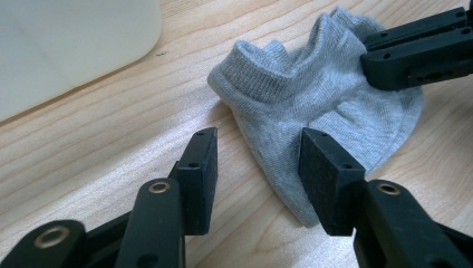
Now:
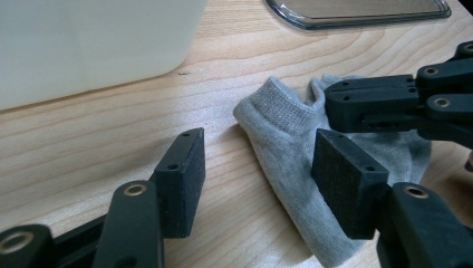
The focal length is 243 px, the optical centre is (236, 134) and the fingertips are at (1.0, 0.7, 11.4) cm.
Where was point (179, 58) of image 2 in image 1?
[152, 39]
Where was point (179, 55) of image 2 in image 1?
[150, 35]
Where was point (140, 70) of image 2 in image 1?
[115, 59]
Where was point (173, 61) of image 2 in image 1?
[145, 44]
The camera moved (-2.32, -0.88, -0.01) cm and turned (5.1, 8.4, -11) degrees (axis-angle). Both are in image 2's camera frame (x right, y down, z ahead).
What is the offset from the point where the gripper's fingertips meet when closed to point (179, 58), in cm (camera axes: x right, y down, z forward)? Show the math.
Match in image 1: (152, 39)
Lens distortion: small
With the camera's turn undone = (152, 39) rotated by (-5.1, -8.4, 11) degrees = (132, 41)
Shift in x = 132 - 179 = -47 px
Pixels from centre = 132 - 236 = -104 px
Depth = (focal length × move right - pixels from centre × move ahead) / shift = (243 × (-2.32) - (-104) × (-0.01)) / (-47) = (-563.76 - 1.04) / (-47) = -564.8 / (-47) = 12.0 cm
Right of the camera = (x - centre x) × depth / focal length = (179 - 236) × 12.0 / 243 = -2.8 cm
Down from the camera = (y - centre y) × depth / focal length = (58 - 134) × 12.0 / 243 = -3.8 cm
From the fingertips = (right, down, depth) - fingertips = (-2.8, -3.8, 12.0) - (1.0, 0.7, 11.4) = (-3.8, -4.5, 0.6) cm
Would closing now pinch that exact spot? no
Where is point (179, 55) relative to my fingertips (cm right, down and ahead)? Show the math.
Match in image 1: (150, 35)
Lens distortion: small
With the camera's turn undone = (150, 35) rotated by (-5.1, -8.4, 11) degrees = (131, 36)
Shift in x = 131 - 179 = -48 px
Pixels from centre = 131 - 236 = -105 px
Depth = (focal length × move right - pixels from centre × move ahead) / shift = (243 × (-2.32) - (-105) × (-0.01)) / (-48) = (-563.76 - 1.05) / (-48) = -564.81 / (-48) = 11.8 cm
Right of the camera = (x - centre x) × depth / focal length = (179 - 236) × 11.8 / 243 = -2.8 cm
Down from the camera = (y - centre y) × depth / focal length = (55 - 134) × 11.8 / 243 = -3.8 cm
From the fingertips = (right, down, depth) - fingertips = (-2.8, -3.8, 11.8) - (1.0, 0.7, 11.4) = (-3.8, -4.5, 0.4) cm
Would closing now pinch that exact spot? no
